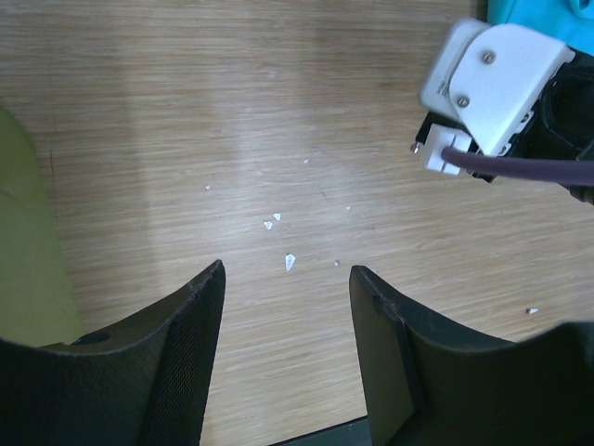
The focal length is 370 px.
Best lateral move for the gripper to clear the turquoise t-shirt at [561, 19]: left.
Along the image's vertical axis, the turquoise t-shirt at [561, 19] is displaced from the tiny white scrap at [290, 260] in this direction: up.
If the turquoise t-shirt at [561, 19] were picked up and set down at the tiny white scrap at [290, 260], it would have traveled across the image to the left.
